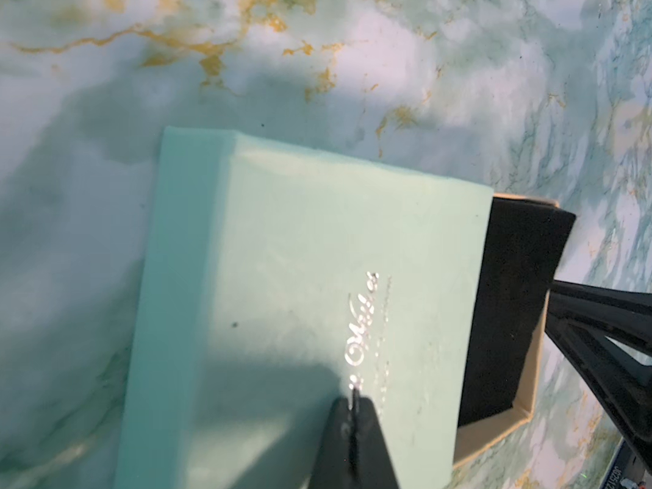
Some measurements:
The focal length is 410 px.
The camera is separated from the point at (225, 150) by 7.4 centimeters.
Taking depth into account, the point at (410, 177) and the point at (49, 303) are 8.4 centimeters apart.
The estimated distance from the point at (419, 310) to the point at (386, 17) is 9.3 centimeters.
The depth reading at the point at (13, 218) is 8.2 centimeters.
